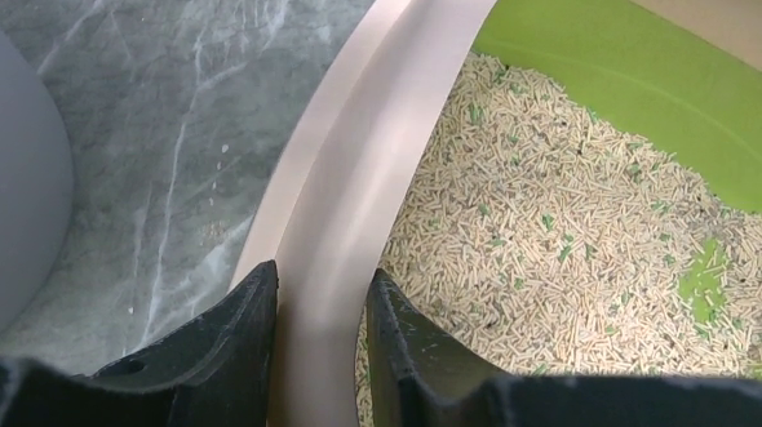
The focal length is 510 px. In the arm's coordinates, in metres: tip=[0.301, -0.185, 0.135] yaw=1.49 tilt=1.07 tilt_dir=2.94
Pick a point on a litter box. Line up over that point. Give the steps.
Litter box: pixel (630, 1)
Where the gripper would land: (326, 277)
Gap right in the picture ~ 0.161 m
Gap up in the picture ~ 0.145 m
Picture right, in the arm's axes = (cos(yaw), sin(yaw)) = (cos(1.49), sin(1.49)) = (0.081, 0.997)
Picture up, in the arm's axes = (-sin(yaw), cos(yaw)) = (-0.997, 0.081)
Move = gap right * picture right + gap up * picture up = 0.161 * (0.081, 0.997) + 0.145 * (-0.997, 0.081) = (-0.132, 0.172) m
New position = tip + move = (0.301, -0.185) + (-0.132, 0.172) = (0.169, -0.013) m
Length of the move = sqrt((-0.132)**2 + 0.172**2) = 0.217 m
Lined up already (within 0.02 m)? 0.217 >= 0.02, so no
